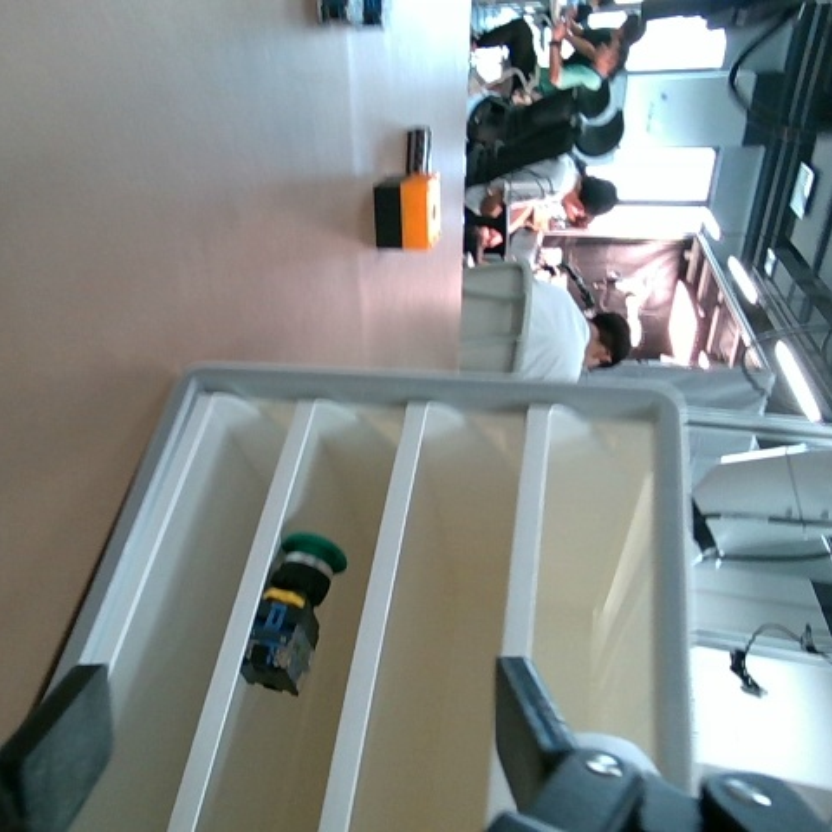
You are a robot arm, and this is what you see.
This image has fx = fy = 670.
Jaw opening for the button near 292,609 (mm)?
32 millimeters
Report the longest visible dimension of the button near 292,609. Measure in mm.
81 millimeters
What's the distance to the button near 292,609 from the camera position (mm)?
342 millimeters
